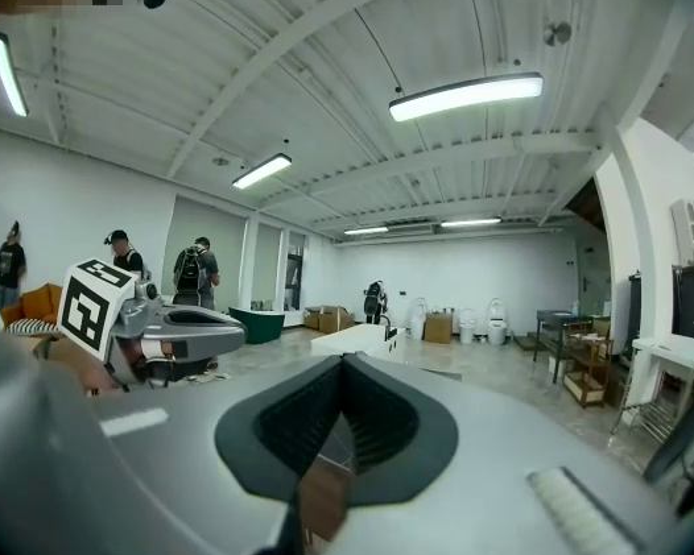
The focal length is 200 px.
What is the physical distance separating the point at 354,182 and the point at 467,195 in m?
2.215

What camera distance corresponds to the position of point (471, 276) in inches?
180.27

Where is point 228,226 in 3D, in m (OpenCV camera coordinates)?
(-2.514, -1.061, 3.776)

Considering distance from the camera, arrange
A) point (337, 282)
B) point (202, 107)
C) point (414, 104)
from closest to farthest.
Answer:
point (414, 104), point (202, 107), point (337, 282)

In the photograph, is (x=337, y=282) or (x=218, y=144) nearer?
(x=218, y=144)

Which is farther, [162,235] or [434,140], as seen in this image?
[162,235]

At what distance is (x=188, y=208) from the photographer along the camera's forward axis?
3000 mm

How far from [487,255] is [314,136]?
15.494 feet

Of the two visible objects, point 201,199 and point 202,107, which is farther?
point 201,199

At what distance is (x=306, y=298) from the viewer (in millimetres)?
5486

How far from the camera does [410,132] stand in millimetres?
1852

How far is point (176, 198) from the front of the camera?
2.770 meters

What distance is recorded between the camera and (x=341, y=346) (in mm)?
2192

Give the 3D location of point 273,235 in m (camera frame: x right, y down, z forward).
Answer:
(-1.838, -1.043, 4.743)

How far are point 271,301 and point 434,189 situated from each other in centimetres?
437.7

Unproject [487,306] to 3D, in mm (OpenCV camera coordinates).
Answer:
(3431, 763, 4324)

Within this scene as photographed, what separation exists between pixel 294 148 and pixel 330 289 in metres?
4.328

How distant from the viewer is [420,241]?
531.2 centimetres

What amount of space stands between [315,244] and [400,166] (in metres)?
3.764

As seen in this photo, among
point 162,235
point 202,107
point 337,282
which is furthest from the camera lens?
point 337,282

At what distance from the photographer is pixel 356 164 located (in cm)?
256.5

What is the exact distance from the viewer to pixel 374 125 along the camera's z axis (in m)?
1.806

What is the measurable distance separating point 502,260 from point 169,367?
5709mm
